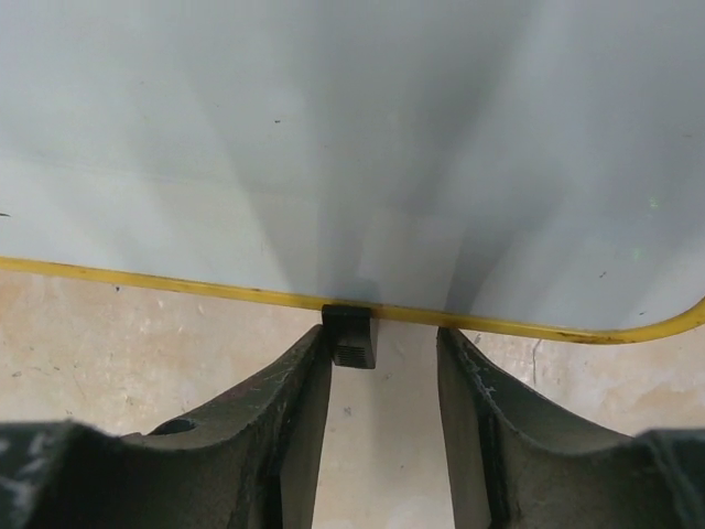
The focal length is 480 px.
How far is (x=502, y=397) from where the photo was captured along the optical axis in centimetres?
8.7

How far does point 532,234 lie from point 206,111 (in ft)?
0.255

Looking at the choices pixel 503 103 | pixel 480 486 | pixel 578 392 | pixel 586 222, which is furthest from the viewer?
pixel 578 392

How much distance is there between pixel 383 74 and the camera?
85 millimetres

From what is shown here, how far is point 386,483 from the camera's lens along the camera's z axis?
165 millimetres

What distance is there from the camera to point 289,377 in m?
0.101

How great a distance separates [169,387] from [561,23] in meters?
0.162

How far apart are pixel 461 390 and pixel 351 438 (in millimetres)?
86

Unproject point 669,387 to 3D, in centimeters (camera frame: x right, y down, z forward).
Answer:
(10.8, 4.2, 15.2)

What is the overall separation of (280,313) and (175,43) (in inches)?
3.86

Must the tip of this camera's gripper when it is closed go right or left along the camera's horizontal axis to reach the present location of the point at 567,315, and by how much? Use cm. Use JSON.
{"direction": "right", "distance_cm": 5.5}

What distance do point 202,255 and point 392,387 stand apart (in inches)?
2.99

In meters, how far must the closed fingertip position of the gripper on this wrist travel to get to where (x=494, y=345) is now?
0.040

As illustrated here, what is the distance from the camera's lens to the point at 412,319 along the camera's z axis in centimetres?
15.3

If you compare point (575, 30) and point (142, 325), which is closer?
point (575, 30)

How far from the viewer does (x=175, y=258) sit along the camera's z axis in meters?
0.145

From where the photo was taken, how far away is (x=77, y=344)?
0.176 meters

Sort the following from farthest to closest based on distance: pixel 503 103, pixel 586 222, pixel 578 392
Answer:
pixel 578 392 > pixel 586 222 > pixel 503 103

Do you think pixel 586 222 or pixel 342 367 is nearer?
pixel 586 222

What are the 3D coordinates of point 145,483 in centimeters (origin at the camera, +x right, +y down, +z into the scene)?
(-1.9, 2.0, 4.5)

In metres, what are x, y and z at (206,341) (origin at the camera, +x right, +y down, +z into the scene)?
(-0.050, 0.027, 0.171)

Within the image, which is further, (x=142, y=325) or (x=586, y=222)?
(x=142, y=325)

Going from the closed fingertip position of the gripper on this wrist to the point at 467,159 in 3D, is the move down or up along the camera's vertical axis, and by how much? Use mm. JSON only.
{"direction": "up", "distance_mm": 43}

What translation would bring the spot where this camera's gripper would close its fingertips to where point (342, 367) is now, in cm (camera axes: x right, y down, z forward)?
(-1.4, 1.4, 1.6)

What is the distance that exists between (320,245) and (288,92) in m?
0.047

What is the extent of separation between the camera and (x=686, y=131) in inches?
3.27

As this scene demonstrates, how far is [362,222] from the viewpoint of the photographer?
0.118 meters
